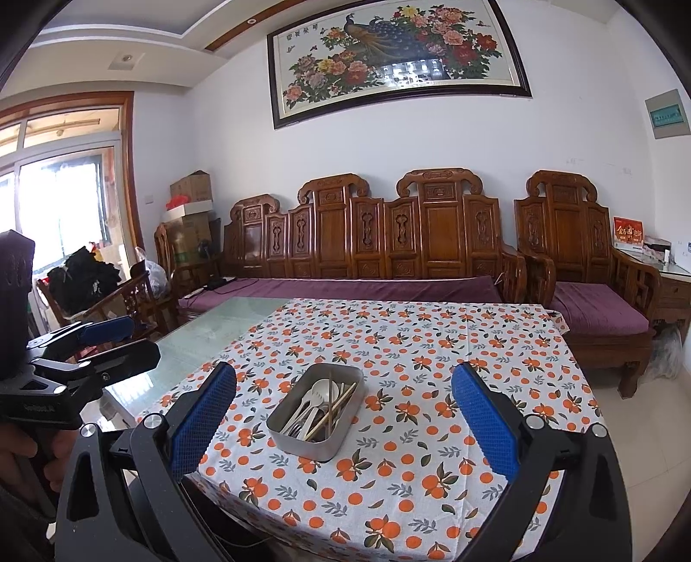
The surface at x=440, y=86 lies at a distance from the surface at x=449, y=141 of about 1.3 feet.
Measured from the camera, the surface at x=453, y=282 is 4.5 feet away.
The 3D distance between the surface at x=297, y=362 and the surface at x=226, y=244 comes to 6.0 feet.
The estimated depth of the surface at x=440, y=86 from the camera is 3.9 feet.
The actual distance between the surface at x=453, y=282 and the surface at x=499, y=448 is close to 4.7 feet.
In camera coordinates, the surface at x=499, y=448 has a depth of 0.2 feet.
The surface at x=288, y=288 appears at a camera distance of 5.4 feet.
